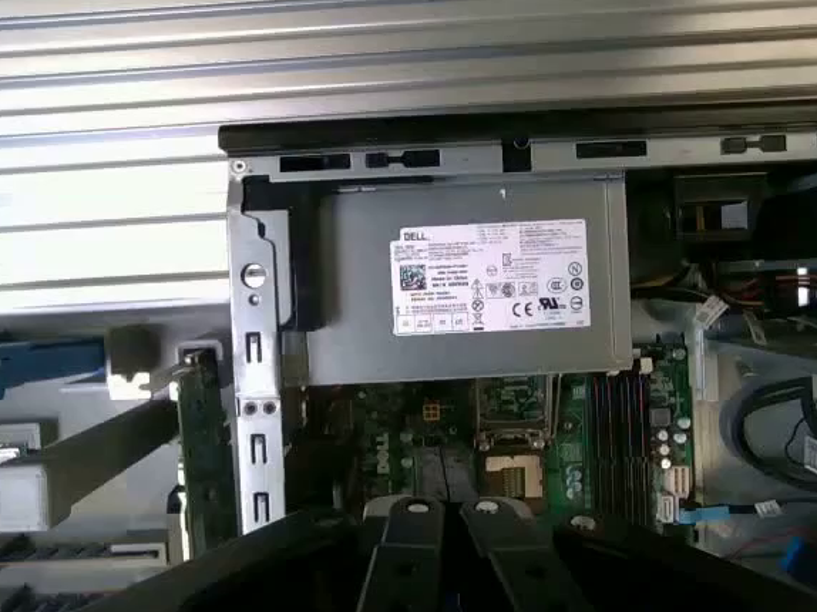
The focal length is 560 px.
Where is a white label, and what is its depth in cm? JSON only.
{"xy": [488, 276], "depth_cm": 22.2}
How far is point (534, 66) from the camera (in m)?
0.370
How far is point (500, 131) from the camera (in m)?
0.211
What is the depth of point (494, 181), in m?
0.220
